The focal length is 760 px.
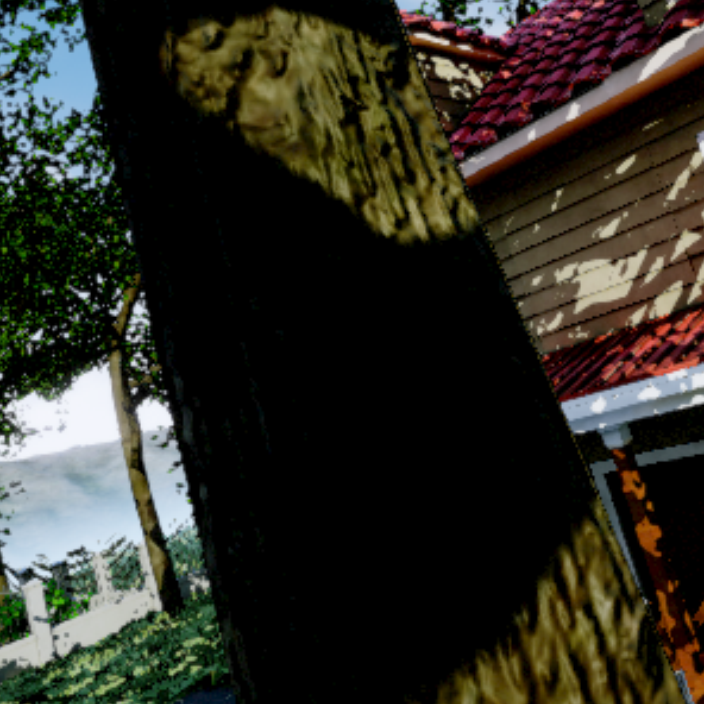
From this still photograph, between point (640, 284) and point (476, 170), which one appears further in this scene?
point (476, 170)

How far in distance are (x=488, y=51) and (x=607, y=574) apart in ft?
33.6

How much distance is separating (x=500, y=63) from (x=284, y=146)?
10.3m

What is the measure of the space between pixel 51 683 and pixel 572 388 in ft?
59.3

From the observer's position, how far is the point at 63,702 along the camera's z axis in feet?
64.3

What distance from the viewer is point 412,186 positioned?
1212 millimetres

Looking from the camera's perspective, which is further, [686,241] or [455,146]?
[455,146]

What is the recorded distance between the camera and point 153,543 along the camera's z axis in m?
24.0

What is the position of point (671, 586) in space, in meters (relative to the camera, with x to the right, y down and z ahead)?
(2.53, 1.80, 5.95)

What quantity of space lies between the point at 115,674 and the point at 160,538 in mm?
4333

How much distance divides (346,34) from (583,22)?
28.9ft

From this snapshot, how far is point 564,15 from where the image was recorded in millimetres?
9998

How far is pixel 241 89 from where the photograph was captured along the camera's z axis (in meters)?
1.17

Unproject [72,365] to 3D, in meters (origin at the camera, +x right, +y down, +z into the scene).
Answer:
(-8.94, 0.17, 26.91)

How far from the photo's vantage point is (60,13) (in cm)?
2082

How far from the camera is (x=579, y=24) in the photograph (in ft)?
28.9

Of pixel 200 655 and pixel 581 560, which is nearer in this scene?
pixel 581 560

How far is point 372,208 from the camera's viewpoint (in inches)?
45.5

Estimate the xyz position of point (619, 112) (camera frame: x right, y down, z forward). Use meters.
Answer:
(2.82, -2.53, 7.43)

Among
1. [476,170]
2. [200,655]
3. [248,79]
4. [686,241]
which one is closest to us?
[248,79]

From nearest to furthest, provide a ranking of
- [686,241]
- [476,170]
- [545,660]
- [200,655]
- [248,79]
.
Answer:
1. [545,660]
2. [248,79]
3. [686,241]
4. [476,170]
5. [200,655]

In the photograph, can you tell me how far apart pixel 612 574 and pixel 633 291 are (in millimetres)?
7104

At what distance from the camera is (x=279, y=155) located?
3.77ft
